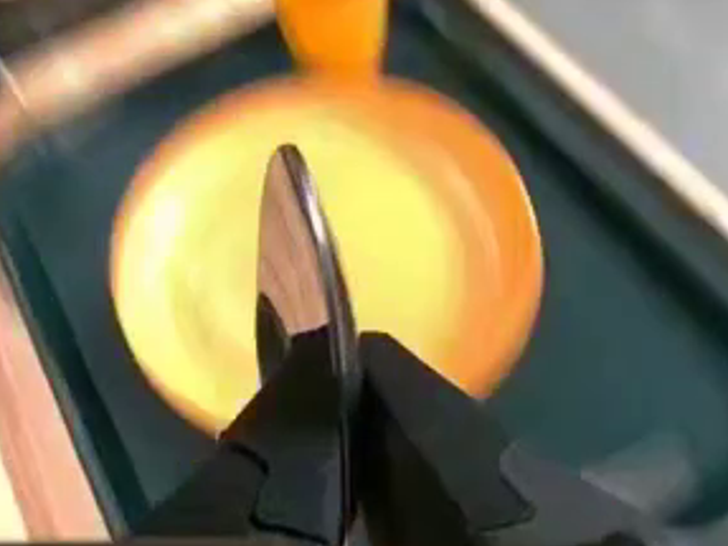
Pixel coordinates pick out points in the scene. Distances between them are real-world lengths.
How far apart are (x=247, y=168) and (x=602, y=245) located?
0.22m

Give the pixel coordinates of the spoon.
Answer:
(292,239)

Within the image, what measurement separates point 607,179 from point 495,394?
0.493ft

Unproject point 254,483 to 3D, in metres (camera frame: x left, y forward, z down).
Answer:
(0.009, 0.066, 0.017)

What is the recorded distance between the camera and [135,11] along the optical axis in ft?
2.11

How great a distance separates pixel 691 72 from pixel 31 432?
1.55 metres

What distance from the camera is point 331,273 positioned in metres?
0.10

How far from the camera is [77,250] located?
1.728ft

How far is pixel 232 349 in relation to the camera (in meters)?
0.48

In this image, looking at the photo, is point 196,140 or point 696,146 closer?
point 196,140

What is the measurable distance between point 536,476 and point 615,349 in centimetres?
42.7

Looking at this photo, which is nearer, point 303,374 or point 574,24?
point 303,374

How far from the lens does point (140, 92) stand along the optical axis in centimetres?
59.0

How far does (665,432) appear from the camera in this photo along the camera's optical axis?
45.3 centimetres

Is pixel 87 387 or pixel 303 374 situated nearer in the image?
pixel 303 374

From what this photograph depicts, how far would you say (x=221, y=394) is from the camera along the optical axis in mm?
460

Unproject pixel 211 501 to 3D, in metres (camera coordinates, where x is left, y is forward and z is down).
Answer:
(0.012, 0.063, 0.017)

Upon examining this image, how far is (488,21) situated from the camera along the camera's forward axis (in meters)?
0.59
